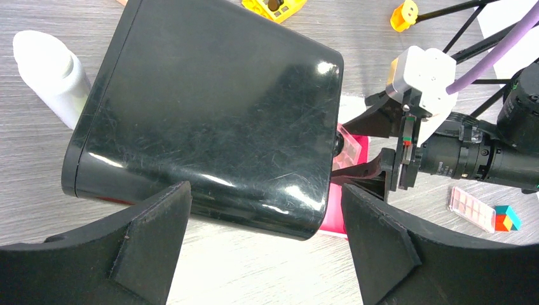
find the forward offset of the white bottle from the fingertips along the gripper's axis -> approximately 10.6cm
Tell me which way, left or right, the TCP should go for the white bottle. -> left
